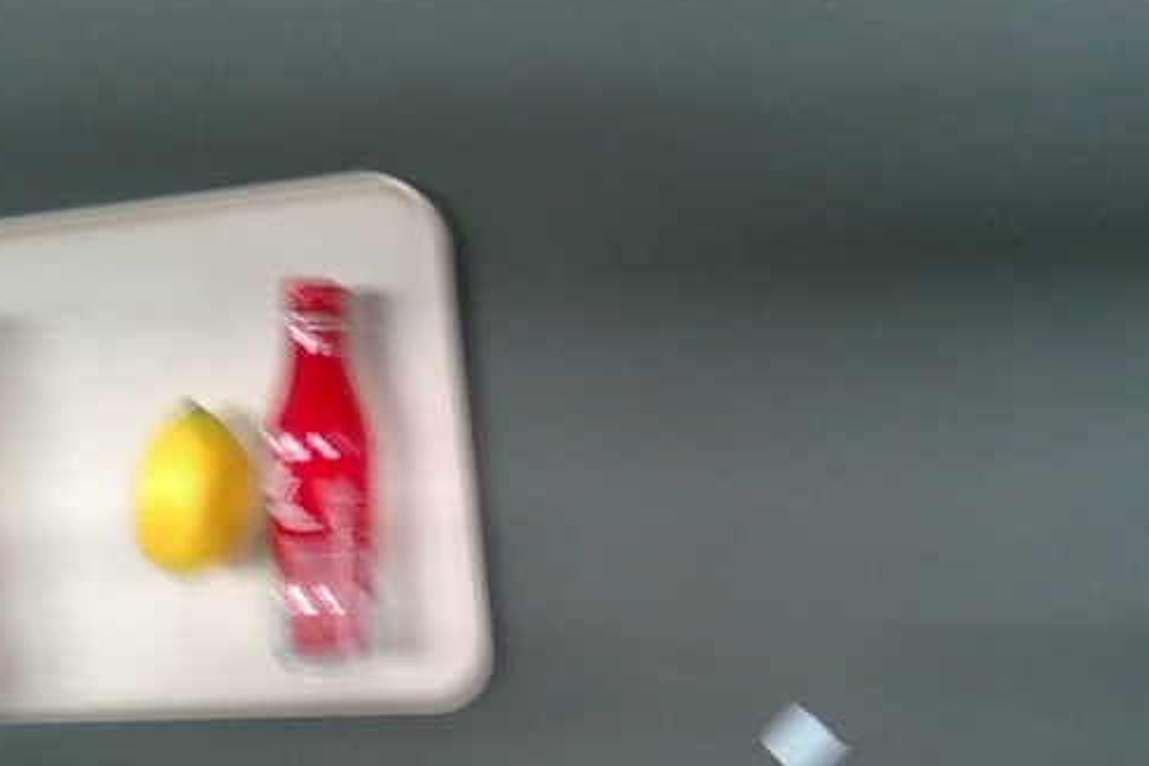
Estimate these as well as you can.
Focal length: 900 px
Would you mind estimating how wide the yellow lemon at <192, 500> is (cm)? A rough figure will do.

5

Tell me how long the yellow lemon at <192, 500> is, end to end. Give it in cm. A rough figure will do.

8

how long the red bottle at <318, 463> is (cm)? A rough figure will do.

19

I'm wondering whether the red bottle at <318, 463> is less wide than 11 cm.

Yes.

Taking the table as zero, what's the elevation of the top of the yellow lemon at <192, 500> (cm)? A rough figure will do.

5

